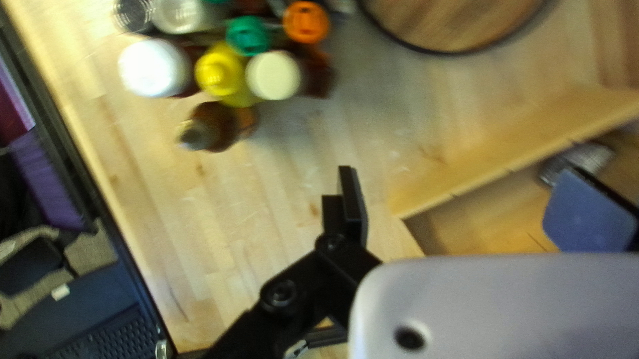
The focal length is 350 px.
Input: Can you see whether the laptop at 87,313 or the surface at 419,157 is farther from the camera?
Output: the laptop at 87,313
Input: The surface at 489,136 is how far from the camera? In inches, please.
Output: 17.8 inches
Input: In three-dimensional space, how far apart are the surface at 558,285 and the laptop at 87,313? In inches, please.
Output: 40.5 inches
Input: How much is the distance from the surface at 419,157 to the surface at 388,47? In inches, please.
Output: 5.8 inches
Input: Can you tell me whether the surface at 388,47 or the surface at 558,285 is closer to the camera?
Output: the surface at 558,285
Input: In this image, is the surface at 546,45 over 40 inches away from the camera?
Output: nope
Input: Does the camera see the surface at 320,58 at a greater distance than the surface at 561,260?
Output: yep
